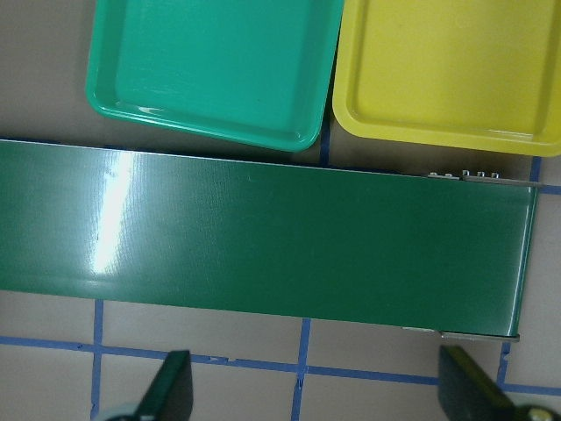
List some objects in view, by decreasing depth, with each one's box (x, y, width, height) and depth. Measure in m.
- green plastic tray: [86, 0, 257, 151]; 0.443 m
- yellow plastic tray: [333, 0, 228, 156]; 0.439 m

